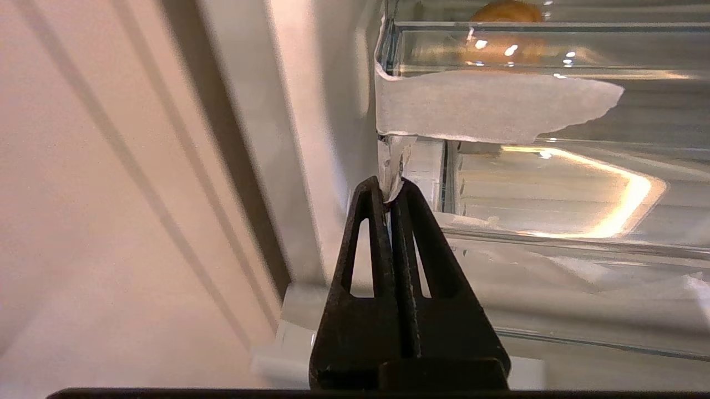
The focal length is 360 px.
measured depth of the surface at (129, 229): 25 cm
